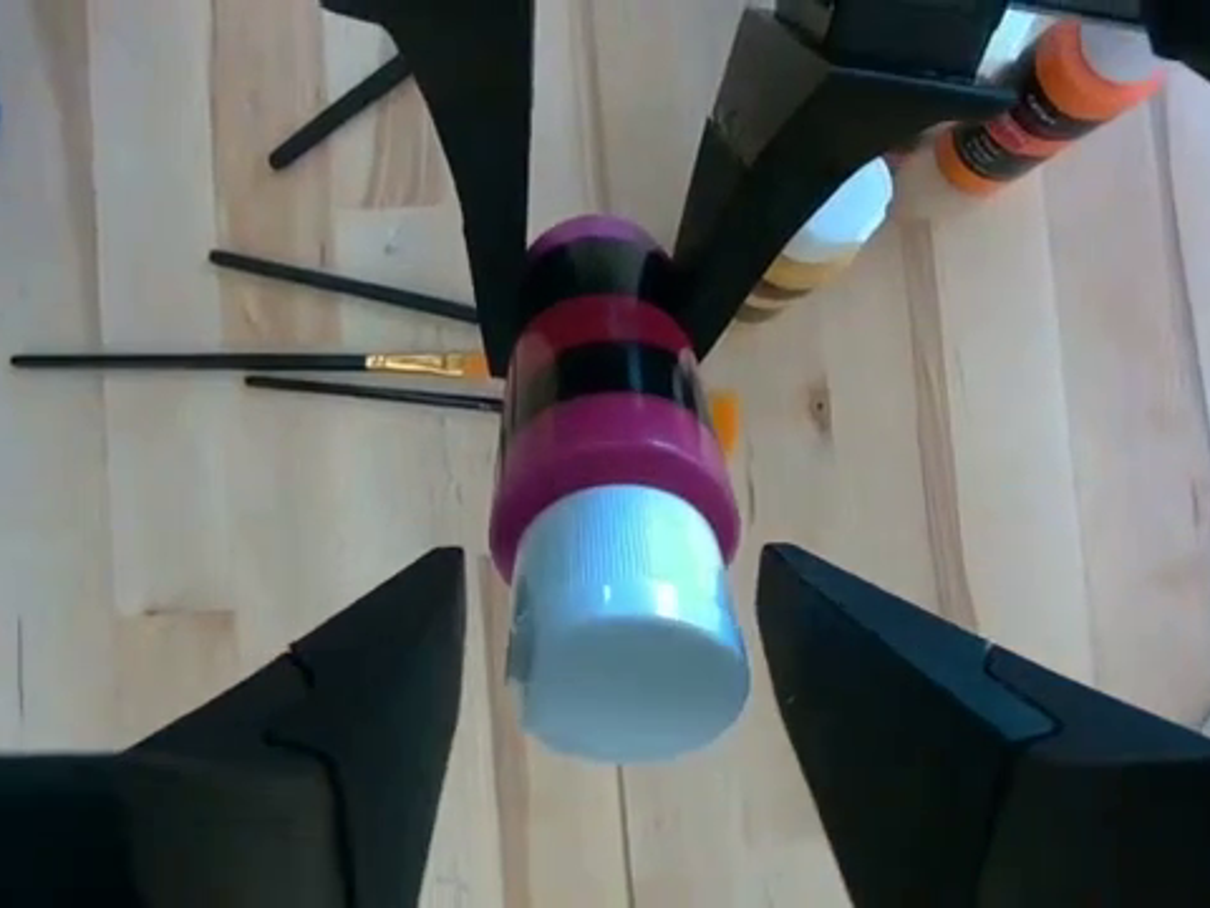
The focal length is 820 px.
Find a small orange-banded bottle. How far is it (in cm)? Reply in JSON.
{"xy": [1087, 76], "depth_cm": 22.9}
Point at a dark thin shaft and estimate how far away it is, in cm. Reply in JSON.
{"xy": [386, 293], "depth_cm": 29.6}
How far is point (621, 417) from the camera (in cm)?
10.6
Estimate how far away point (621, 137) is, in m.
0.30
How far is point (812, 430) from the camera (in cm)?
29.9
